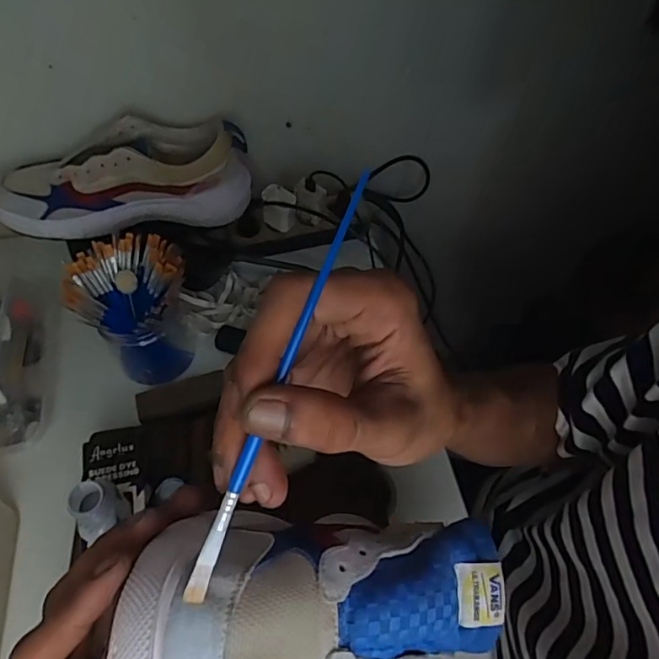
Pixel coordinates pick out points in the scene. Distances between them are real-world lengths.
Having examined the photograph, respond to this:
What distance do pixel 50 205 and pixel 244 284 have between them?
244 millimetres

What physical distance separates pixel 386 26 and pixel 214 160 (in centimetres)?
22.8

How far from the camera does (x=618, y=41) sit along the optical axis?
69.7 cm

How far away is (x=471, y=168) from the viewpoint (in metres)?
0.831

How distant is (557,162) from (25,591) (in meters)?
0.961

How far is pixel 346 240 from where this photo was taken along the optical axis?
0.714m

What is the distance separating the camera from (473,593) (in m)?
0.273

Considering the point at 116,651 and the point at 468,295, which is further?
the point at 468,295

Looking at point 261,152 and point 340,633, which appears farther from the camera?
point 261,152

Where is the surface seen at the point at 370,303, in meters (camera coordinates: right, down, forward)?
(0.016, -0.010, 0.196)

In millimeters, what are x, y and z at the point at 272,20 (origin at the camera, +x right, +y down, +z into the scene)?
(-53, -290, 482)

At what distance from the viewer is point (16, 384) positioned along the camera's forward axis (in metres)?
0.568

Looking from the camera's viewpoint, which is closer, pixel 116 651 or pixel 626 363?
pixel 116 651

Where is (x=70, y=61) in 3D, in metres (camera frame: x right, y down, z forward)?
(-0.283, -0.293, 0.561)

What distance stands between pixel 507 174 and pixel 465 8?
1.203 ft

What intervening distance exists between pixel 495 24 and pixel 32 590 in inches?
31.70

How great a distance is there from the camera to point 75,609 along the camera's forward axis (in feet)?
0.608

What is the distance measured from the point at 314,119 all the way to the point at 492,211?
1.359 feet

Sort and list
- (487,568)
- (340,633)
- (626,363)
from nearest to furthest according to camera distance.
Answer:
(340,633)
(487,568)
(626,363)

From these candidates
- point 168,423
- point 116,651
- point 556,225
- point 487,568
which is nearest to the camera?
point 116,651

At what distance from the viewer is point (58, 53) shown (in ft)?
1.810

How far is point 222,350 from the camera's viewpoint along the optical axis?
615 millimetres

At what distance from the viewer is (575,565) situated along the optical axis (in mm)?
357
